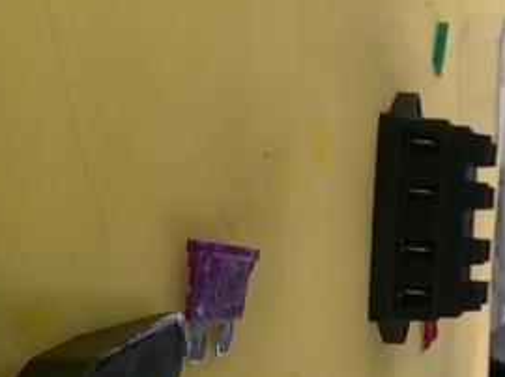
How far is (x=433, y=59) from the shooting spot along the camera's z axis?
0.330 metres

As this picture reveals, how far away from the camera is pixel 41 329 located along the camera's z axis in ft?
0.301

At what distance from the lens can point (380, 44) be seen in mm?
246

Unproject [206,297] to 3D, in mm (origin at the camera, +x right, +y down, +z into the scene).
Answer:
(-8, 19, 126)

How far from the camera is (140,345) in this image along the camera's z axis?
0.269 ft

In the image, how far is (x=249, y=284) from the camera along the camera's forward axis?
0.474 feet

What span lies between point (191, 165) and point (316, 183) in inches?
2.68

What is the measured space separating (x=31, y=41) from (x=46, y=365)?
0.038 m

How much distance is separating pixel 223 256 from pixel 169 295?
0.053 ft

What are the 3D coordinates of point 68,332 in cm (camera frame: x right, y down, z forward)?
(-2.3, 1.9, 9.6)

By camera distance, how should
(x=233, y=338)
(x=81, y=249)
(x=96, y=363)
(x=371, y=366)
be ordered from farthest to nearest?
1. (x=371, y=366)
2. (x=233, y=338)
3. (x=81, y=249)
4. (x=96, y=363)

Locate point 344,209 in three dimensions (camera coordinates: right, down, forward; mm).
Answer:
(27, 6, 214)

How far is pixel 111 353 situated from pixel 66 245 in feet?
0.081

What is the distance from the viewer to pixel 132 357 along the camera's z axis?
79 millimetres

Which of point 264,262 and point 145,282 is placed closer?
point 145,282

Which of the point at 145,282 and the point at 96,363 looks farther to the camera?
the point at 145,282

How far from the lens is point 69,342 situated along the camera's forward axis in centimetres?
9.4

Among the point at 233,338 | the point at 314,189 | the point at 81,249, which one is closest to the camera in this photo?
the point at 81,249

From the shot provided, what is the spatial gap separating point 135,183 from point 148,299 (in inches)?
0.69

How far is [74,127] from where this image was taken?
9.9cm

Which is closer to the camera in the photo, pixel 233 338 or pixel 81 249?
pixel 81 249

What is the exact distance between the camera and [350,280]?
22.1 centimetres

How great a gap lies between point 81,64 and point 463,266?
0.577 feet
